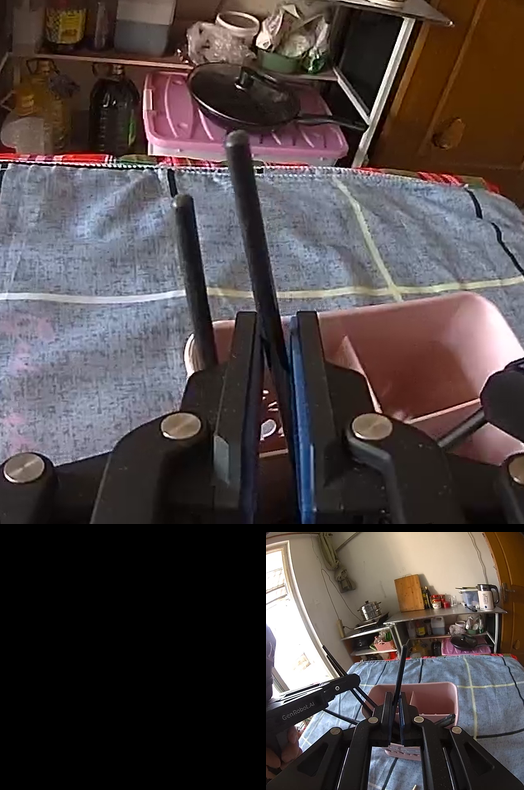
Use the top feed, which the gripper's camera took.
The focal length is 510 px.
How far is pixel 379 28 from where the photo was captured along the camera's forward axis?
127.3cm

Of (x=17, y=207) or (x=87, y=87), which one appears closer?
(x=17, y=207)

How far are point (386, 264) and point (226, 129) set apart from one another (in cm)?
87.8

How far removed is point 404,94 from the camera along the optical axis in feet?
4.482

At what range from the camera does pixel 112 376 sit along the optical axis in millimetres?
309

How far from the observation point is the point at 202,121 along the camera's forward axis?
4.138 ft

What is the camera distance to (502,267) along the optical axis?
1.561 ft

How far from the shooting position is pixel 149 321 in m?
0.346

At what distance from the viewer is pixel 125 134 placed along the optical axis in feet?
4.782

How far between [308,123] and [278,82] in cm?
18.4

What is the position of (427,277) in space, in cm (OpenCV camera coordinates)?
(14.9, 1.6, 44.3)

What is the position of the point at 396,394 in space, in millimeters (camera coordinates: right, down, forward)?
(69, 71, 254)

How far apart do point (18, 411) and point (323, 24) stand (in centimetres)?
135.6

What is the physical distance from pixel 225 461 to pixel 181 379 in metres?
0.252

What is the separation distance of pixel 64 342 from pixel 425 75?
4.316 ft

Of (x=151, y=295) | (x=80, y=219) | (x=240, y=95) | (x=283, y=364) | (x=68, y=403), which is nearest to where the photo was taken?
(x=283, y=364)

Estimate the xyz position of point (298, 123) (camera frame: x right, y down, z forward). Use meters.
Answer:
(0.097, -0.373, 1.340)

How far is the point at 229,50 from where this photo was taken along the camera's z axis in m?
1.328

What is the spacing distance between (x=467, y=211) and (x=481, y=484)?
0.498 meters

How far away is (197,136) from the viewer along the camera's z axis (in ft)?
4.004

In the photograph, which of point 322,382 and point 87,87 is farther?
point 87,87

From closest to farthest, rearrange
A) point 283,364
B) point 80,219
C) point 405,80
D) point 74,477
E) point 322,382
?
point 74,477 → point 322,382 → point 283,364 → point 80,219 → point 405,80

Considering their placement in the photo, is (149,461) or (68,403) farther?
(68,403)
